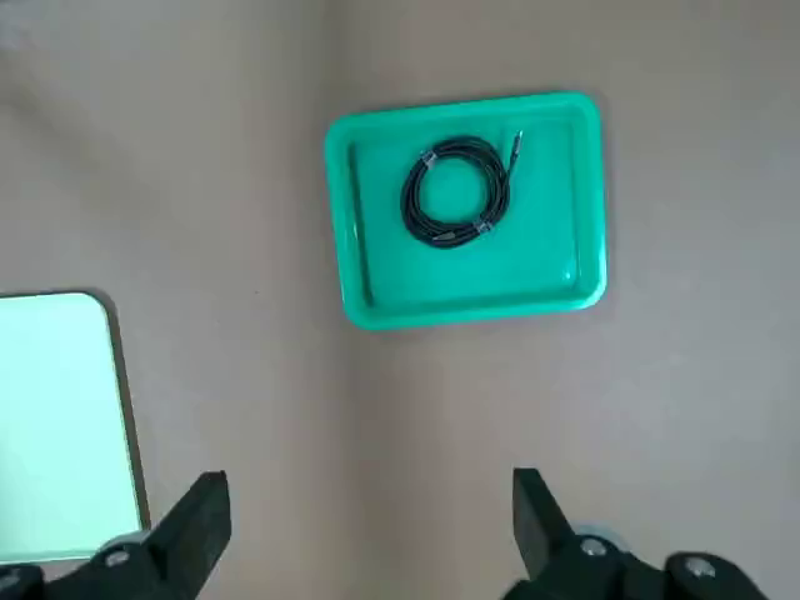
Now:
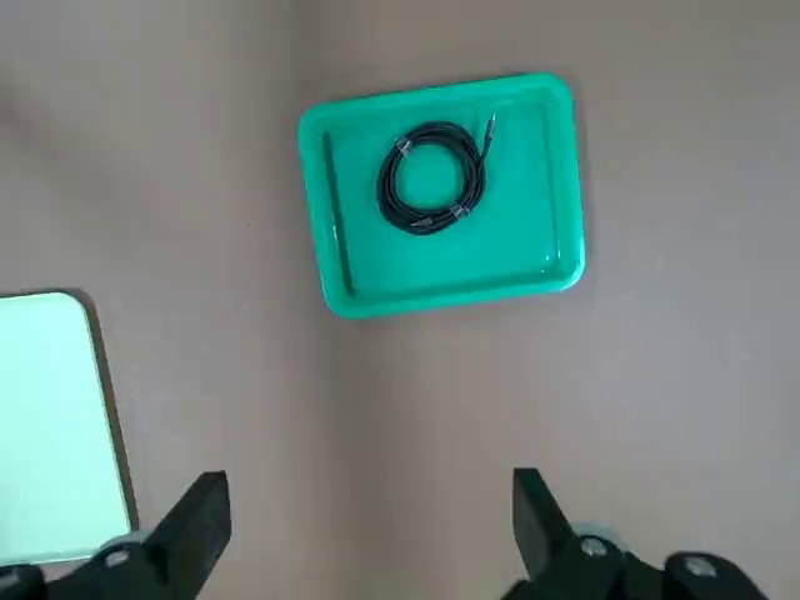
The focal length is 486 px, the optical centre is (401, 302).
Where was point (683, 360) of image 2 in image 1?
[700, 383]
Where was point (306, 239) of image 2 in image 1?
[328, 248]
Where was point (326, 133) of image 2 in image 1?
[352, 144]
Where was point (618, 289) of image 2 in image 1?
[637, 310]
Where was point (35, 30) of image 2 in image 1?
[69, 33]
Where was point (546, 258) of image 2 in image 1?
[568, 276]
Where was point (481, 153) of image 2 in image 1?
[507, 169]
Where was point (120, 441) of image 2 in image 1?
[134, 442]
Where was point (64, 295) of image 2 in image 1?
[84, 295]
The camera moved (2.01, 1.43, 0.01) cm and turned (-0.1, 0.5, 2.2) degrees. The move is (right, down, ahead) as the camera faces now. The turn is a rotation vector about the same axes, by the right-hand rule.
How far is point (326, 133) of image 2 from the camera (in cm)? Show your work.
Match in image 1: (352, 144)
Lens distortion: small
Without the rotation = (352, 144) rotated by (0.1, -0.5, -2.2) degrees = (342, 145)
Disparity in x = 342 − 326 = 16 px
Pixels from centre = 342 − 401 = -59 px
Depth = (focal length × move right − pixels from centre × move ahead) ÷ disparity = (486 × 2.01 − (-59) × 0.01) ÷ 16 = (976.86 − (-0.59)) ÷ 16 = 977.45 ÷ 16 = 61.1 cm
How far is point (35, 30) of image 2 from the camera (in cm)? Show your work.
Match in image 1: (69, 33)
Lens distortion: small
Without the rotation = (69, 33) rotated by (0.1, -0.5, -2.2) degrees = (52, 43)
Disparity in x = 52 − 35 = 17 px
Pixels from centre = 52 − 401 = -349 px
Depth = (focal length × move right − pixels from centre × move ahead) ÷ disparity = (486 × 2.01 − (-349) × 0.01) ÷ 17 = (976.86 − (-3.49)) ÷ 17 = 980.35 ÷ 17 = 57.7 cm
